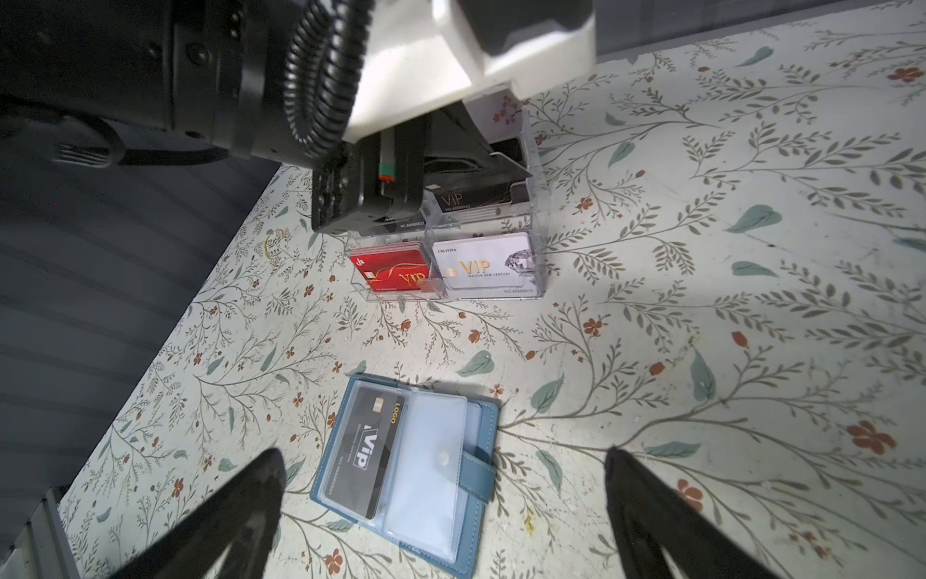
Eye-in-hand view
Gripper shoves the black credit card seen at <364, 449> sideways, camera view: which way does it go, right or left?
[A] right
[B] left
Answer: [B] left
Which of the red card seen at <390, 270> or the black credit card seen at <364, 449> would a wiper moving upward from the image's bottom border reach sooner?
[A] the red card
[B] the black credit card
Answer: [B] the black credit card
